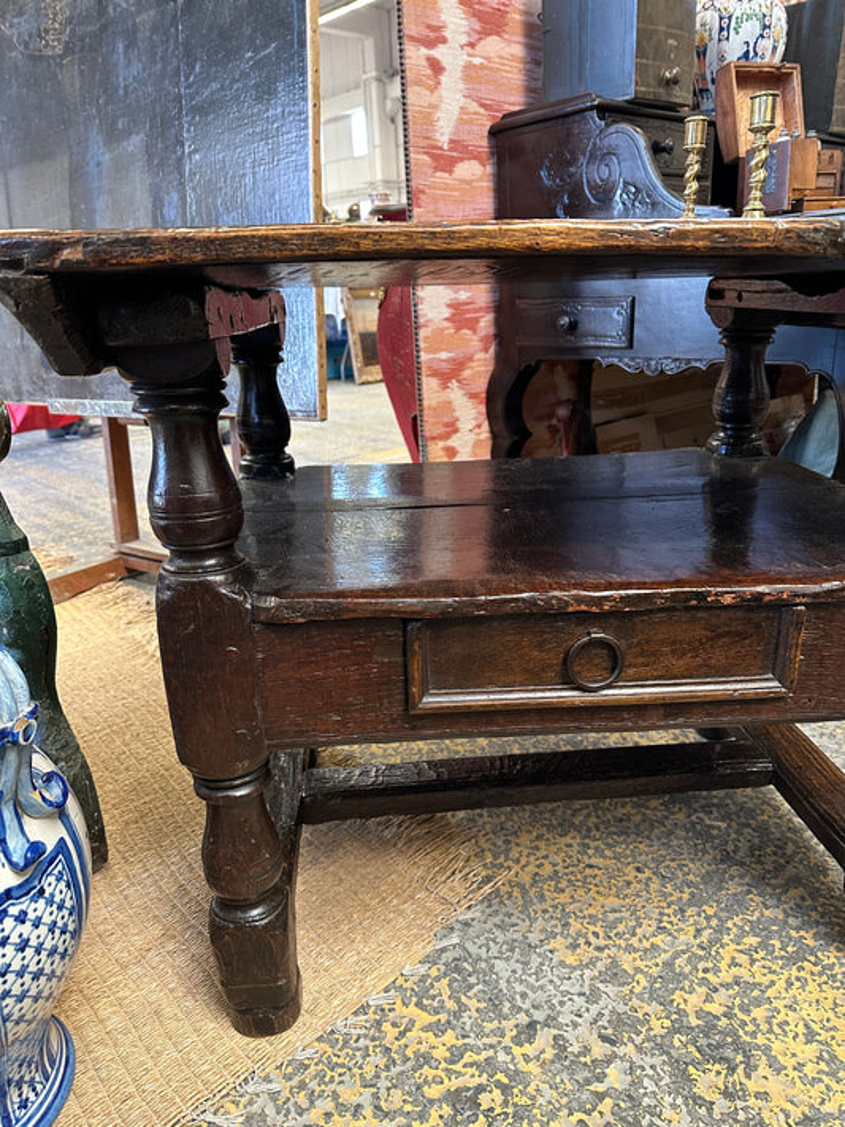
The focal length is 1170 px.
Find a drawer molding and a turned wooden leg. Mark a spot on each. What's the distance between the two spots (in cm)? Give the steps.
Drawer molding: pixel (593, 688), depth ≈ 107.4 cm
Turned wooden leg: pixel (217, 676), depth ≈ 104.0 cm
Gap in the image plane ≈ 34.0 cm
Depth gap = 107.4 - 104.0 = 3.4 cm
Distance = √(gap in the image plane² + depth gap²) = √(34.0² + 3.4²) = 34.2 cm
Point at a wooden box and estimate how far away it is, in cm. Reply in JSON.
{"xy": [741, 105], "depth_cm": 209.8}
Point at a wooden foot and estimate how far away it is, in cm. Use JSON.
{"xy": [265, 912], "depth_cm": 110.5}
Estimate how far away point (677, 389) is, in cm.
286.5
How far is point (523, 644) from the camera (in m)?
1.06
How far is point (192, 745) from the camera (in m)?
1.05
